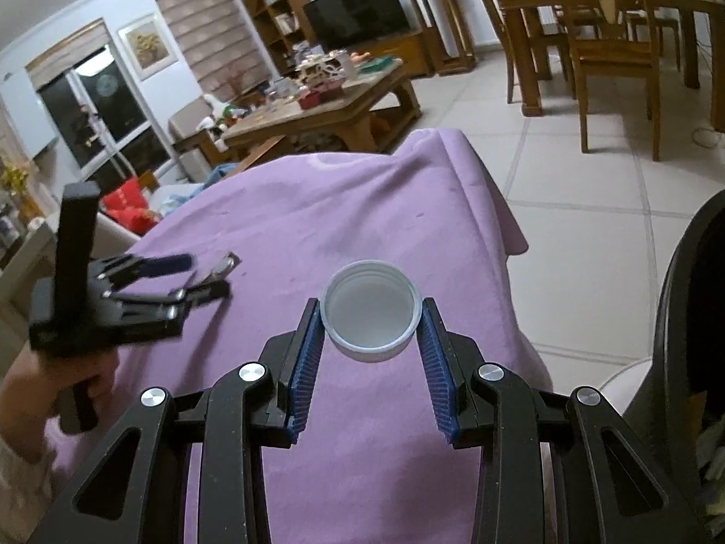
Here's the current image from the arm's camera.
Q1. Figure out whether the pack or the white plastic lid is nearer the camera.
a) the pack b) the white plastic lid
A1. b) the white plastic lid

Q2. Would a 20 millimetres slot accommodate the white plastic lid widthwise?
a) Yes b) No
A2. b) No

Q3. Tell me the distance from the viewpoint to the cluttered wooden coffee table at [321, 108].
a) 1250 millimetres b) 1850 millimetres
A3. b) 1850 millimetres

